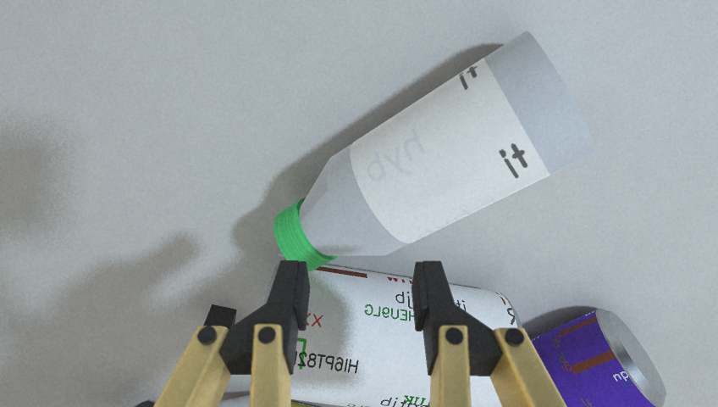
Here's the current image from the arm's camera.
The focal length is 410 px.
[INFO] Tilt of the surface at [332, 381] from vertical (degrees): 73
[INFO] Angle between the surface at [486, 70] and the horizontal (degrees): 80
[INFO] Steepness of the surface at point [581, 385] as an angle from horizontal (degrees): 50
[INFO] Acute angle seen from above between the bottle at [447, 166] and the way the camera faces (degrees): 49
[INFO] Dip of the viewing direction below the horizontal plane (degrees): 52
